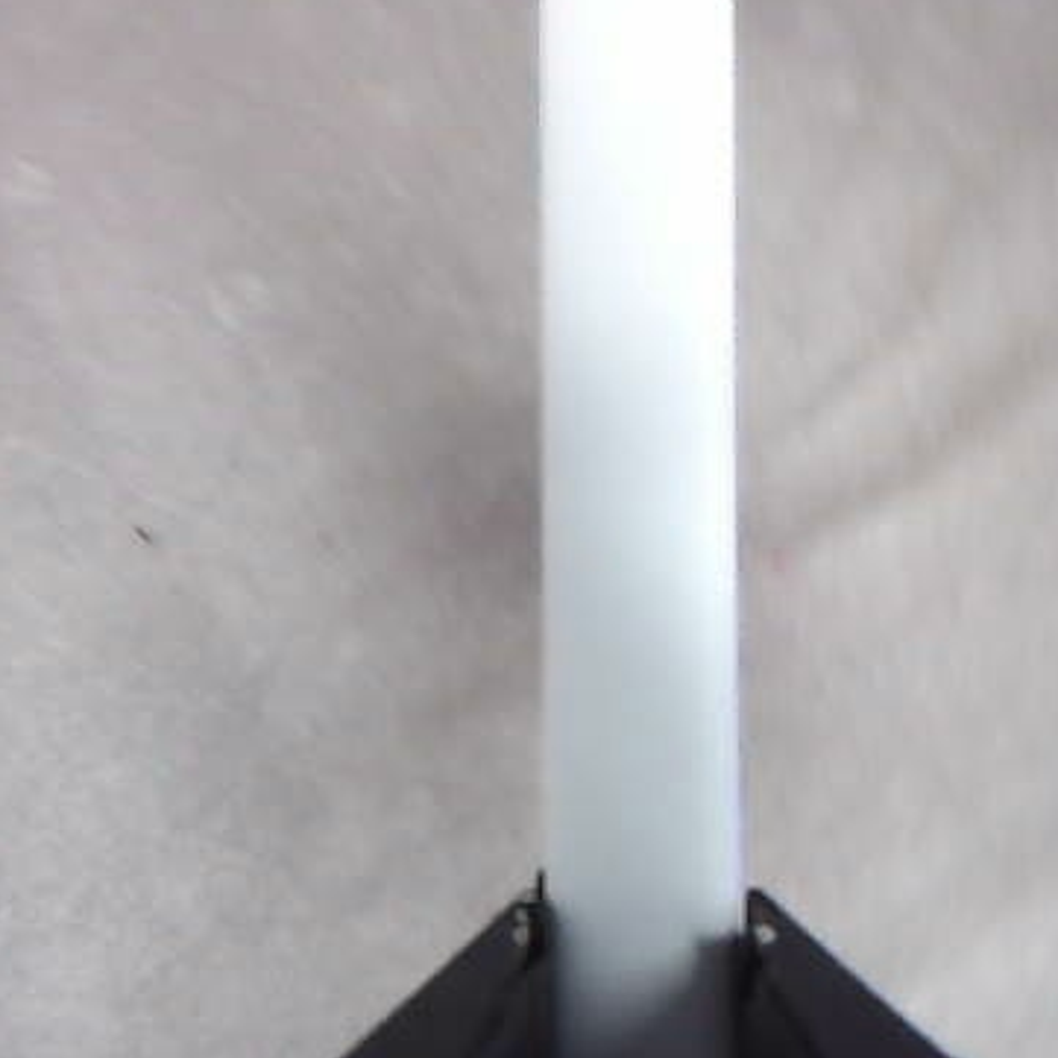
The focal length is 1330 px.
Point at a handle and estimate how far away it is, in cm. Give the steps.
Position in the image: (637, 461)
Opposite edges: (545, 601), (735, 600)
Span in pixels = sqrt((735 - 545)^2 + (601 - 600)^2) = 190 px
Physical span: about 1.7 cm
Depth = focal length * physical span / span in pixels = 1330 * 1.7 / 190 = 11.9 cm
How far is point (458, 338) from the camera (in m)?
0.34
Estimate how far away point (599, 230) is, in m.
0.12
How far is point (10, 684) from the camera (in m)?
0.33
